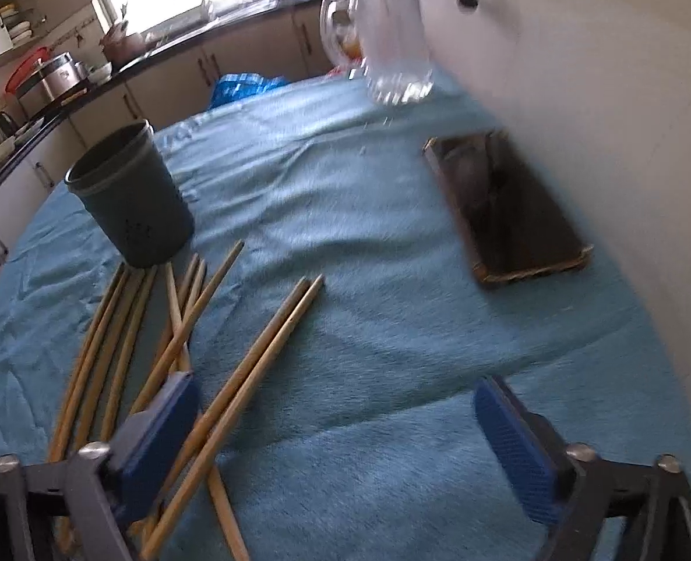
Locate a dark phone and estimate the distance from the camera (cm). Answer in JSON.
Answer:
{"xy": [513, 217], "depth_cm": 21.7}

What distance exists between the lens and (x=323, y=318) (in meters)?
0.21

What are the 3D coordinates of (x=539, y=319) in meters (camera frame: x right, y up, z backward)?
(0.107, -0.022, -0.176)

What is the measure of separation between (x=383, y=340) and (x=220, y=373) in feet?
0.32

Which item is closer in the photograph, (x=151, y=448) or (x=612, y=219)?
(x=151, y=448)

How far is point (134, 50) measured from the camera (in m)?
1.28

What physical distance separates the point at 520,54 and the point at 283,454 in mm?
558

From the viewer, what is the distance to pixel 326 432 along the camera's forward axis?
0.533 feet

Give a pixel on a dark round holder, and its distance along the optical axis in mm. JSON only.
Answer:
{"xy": [134, 199], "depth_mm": 227}

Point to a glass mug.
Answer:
[396,42]

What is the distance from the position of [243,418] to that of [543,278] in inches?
7.40

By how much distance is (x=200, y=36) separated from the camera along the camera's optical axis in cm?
104.9

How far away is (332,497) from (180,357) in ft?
0.40

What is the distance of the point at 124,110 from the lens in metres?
1.20

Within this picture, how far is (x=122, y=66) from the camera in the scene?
1247 millimetres

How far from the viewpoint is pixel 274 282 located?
0.23m

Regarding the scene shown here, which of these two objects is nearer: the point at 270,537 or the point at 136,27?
the point at 270,537

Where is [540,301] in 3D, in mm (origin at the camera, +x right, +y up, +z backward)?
(111, -12, -182)

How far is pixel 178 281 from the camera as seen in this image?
0.834 ft

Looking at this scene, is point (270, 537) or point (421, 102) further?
point (421, 102)
